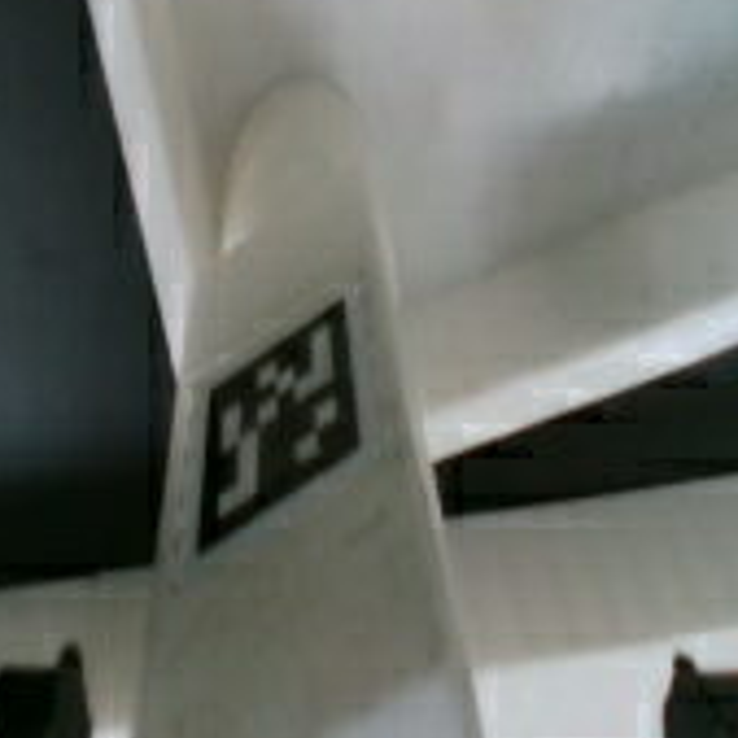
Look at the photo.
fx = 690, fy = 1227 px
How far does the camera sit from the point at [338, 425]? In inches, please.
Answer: 3.2 in
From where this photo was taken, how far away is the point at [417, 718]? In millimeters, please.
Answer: 62 mm
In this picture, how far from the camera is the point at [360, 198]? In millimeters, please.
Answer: 111 mm
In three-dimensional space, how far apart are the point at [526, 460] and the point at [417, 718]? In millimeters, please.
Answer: 124 mm
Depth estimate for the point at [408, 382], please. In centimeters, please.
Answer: 8.5 cm
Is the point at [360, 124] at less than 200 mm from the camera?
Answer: Yes
